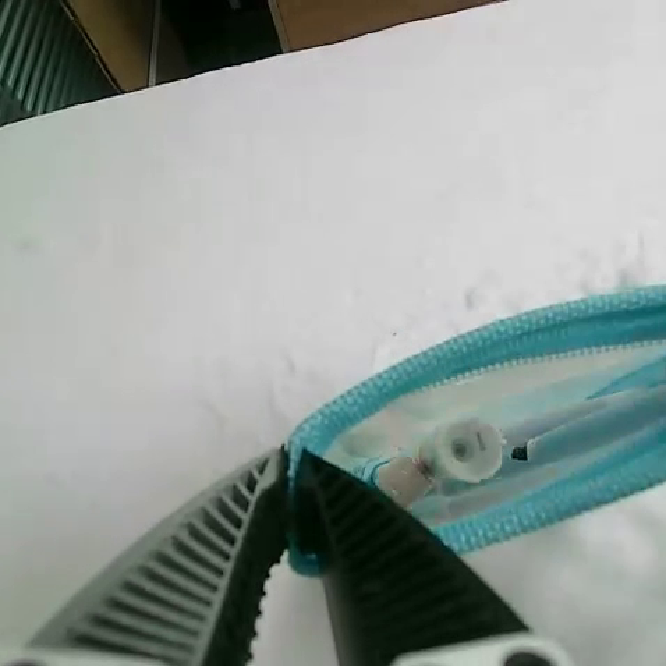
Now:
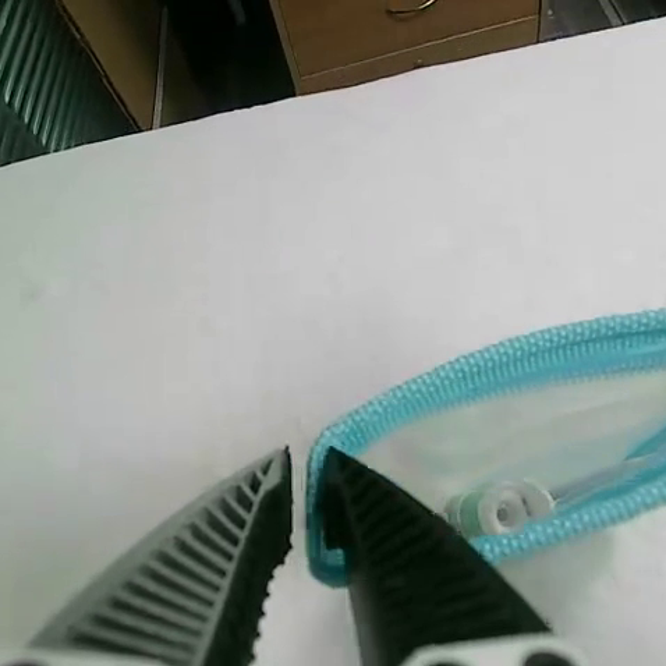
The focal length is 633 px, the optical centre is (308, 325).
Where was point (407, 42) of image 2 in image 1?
out of view
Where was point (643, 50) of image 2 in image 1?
out of view
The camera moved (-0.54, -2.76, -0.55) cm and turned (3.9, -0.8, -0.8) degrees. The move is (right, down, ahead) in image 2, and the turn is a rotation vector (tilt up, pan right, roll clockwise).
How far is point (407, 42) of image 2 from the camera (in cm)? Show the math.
In image 1: out of view, so can't triangulate
Estimated depth ≈ 117.8 cm
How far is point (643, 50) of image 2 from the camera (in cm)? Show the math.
In image 1: out of view, so can't triangulate
Estimated depth ≈ 37.0 cm
